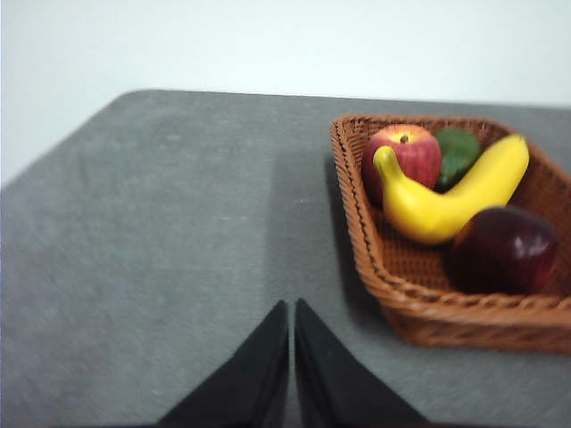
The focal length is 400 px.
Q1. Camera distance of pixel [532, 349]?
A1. Approx. 25.6cm.

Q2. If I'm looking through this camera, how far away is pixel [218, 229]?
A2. Approx. 35.6cm.

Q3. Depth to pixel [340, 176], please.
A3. Approx. 32.2cm.

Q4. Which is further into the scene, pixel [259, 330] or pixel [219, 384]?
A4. Pixel [259, 330].

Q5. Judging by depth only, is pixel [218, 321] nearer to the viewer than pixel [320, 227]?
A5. Yep.

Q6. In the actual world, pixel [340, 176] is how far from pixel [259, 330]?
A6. Approx. 23.3cm.

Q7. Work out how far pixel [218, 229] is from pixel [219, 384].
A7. Approx. 28.3cm.

